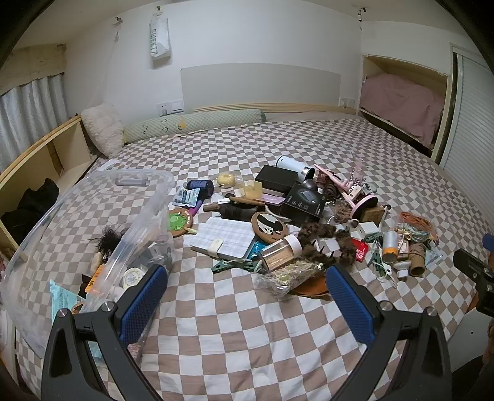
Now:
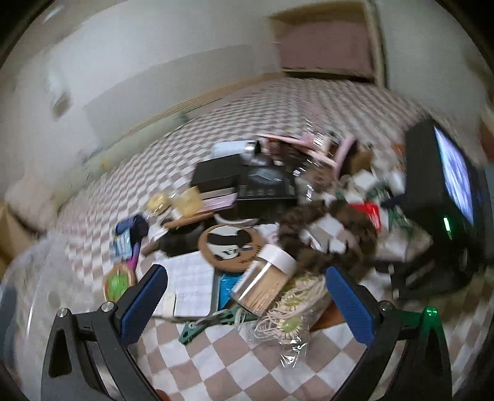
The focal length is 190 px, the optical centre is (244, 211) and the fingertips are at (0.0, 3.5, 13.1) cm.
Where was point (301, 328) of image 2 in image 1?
[289, 282]
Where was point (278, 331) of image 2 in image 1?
[277, 278]
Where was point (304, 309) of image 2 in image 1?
[295, 272]
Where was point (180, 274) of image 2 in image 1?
[230, 230]
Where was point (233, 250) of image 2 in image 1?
[270, 230]
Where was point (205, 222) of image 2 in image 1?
[258, 207]
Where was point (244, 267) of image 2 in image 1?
[273, 241]
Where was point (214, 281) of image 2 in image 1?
[251, 242]
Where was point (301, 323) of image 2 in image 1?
[290, 279]
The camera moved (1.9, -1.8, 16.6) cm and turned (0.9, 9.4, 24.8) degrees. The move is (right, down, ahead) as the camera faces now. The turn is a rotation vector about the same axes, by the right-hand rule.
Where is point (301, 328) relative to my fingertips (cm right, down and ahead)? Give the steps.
Same point in image 1: (289, 282)
Lens distortion: too large to triangulate
Estimated depth ≈ 15.3 cm
Right of the camera ≈ 5.5 cm
Down from the camera ≈ 11.4 cm
Offset = (right, down, depth) − fingertips = (5.5, 11.4, 15.3) − (0.0, 3.5, 13.1) = (5.5, 7.9, 2.2) cm
If I closed now, would that point be between the fingertips? no
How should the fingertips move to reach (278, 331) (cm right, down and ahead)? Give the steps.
Same point in image 1: (277, 278)
Lens distortion: too large to triangulate
Estimated depth ≈ 15.6 cm
Right of the camera ≈ 3.3 cm
Down from the camera ≈ 11.8 cm
Offset = (right, down, depth) − fingertips = (3.3, 11.8, 15.6) − (0.0, 3.5, 13.1) = (3.3, 8.3, 2.5) cm
If I closed now, would that point be between the fingertips? no
